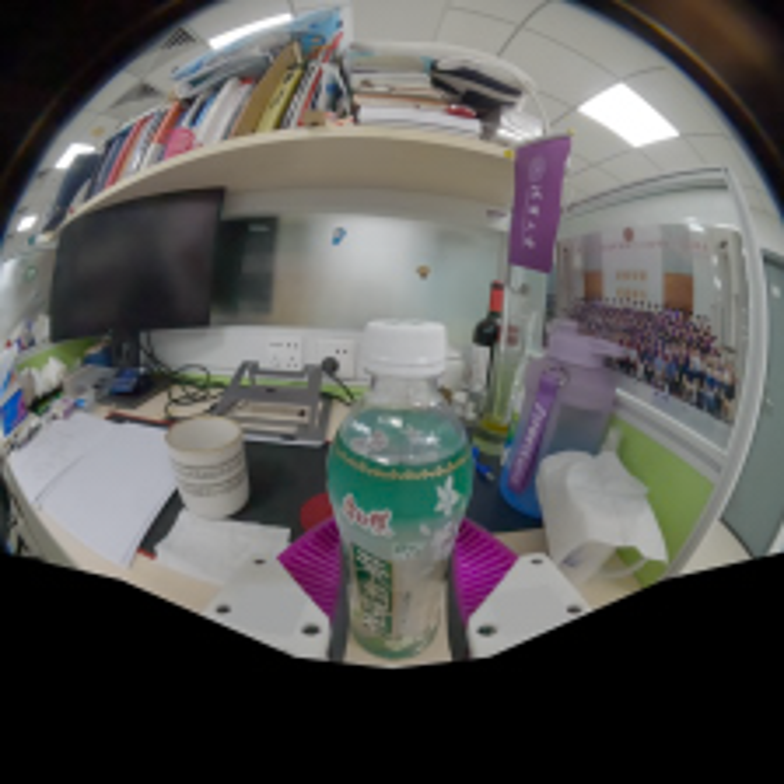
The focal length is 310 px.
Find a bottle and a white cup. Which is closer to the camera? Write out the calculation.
Bottle: pixel (397, 467), depth ≈ 8.7 cm
White cup: pixel (208, 453), depth ≈ 23.5 cm
Depths: 8.7 < 23.5
Closer: bottle
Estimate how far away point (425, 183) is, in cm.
50.0
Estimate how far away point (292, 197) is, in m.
0.545
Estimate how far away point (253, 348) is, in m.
0.628
